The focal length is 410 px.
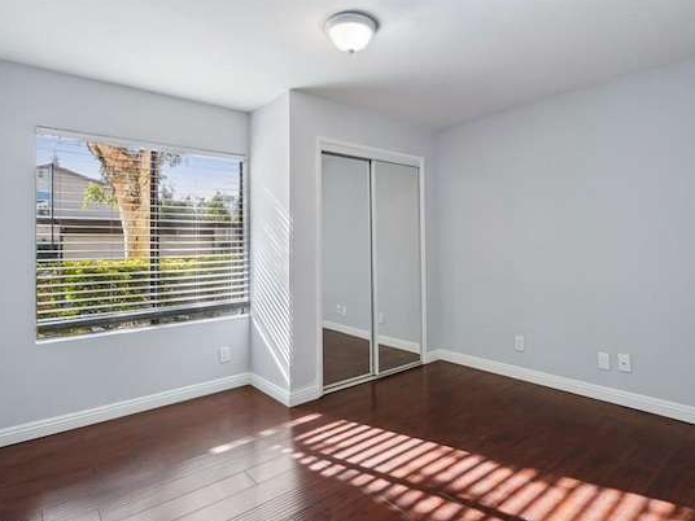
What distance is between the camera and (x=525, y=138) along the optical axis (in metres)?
3.66

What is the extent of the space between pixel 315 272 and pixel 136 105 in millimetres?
1907

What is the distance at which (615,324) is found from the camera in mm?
3082

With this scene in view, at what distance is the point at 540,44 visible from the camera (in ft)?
8.40

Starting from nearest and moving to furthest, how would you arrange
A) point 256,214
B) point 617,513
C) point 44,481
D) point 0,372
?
point 617,513
point 44,481
point 0,372
point 256,214

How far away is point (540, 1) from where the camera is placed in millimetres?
2125

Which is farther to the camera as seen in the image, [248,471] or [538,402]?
[538,402]

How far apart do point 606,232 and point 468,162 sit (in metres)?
1.52

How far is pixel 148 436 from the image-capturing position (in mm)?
2846

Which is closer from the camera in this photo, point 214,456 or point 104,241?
point 214,456

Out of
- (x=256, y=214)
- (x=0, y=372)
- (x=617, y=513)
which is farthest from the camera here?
(x=256, y=214)

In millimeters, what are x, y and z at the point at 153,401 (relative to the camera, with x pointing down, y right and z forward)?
(1120, -1530, 3319)

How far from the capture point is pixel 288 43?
258 centimetres

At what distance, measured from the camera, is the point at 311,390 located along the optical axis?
343 cm

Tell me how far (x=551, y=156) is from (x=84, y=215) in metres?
3.76

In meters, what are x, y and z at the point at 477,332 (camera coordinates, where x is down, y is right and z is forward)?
(0.74, 1.33, 4.10)

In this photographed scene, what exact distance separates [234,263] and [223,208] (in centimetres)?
52

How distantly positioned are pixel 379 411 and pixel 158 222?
234 centimetres

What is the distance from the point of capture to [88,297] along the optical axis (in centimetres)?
312

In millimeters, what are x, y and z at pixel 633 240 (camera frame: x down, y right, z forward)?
(-149, 2151, 2972)

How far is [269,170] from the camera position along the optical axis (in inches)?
142

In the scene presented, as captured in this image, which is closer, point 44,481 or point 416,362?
point 44,481

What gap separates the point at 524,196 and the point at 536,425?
1988 millimetres
